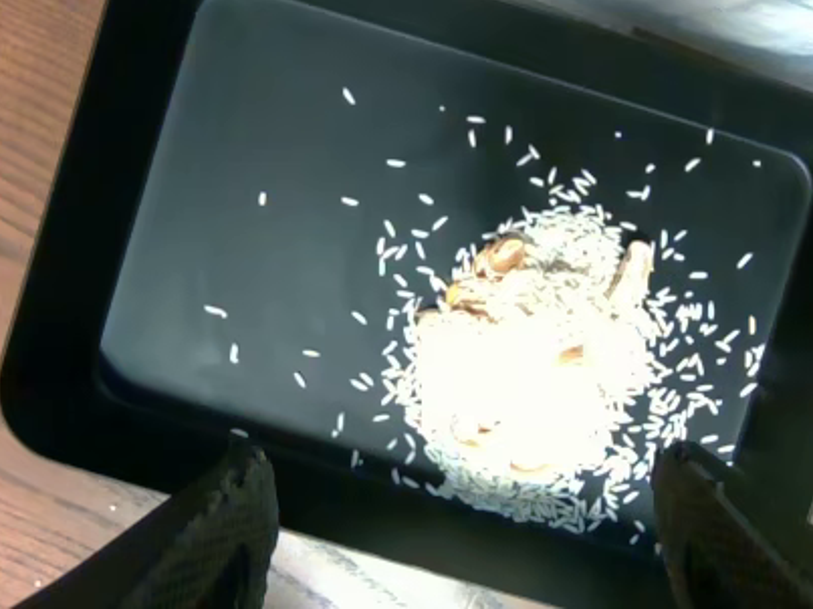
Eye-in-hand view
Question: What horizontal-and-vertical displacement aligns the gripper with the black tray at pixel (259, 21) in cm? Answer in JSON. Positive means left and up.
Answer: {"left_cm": 7.5, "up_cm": 4.0}

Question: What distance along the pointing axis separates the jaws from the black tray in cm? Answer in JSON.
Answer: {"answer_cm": 18.9}

